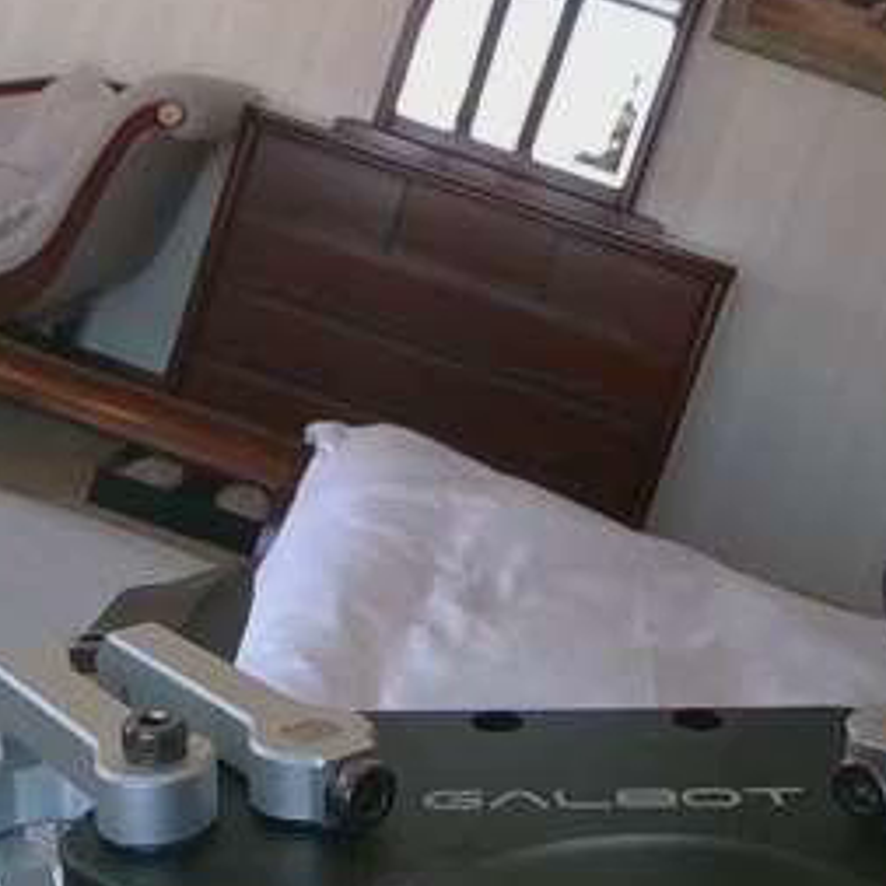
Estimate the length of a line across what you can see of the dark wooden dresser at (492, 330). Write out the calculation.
Physical size ≈ 112.9 cm
Endpoints: (211, 246), (687, 389)
Apparent size = √((687 - 211)² + (389 - 246)²) = 497 px
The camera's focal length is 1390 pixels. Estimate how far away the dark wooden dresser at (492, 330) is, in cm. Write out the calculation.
Distance from the camera = focal length · physical size / apparent size = 1390 · 112.9 / 497 = 315.8 cm
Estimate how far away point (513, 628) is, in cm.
120.5
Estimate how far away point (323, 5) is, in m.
3.551
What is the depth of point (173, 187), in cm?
327.3
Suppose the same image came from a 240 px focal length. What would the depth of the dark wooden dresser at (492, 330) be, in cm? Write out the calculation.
Distance from the camera = focal length · physical size / apparent size = 240 · 112.9 / 497 = 54.5 cm
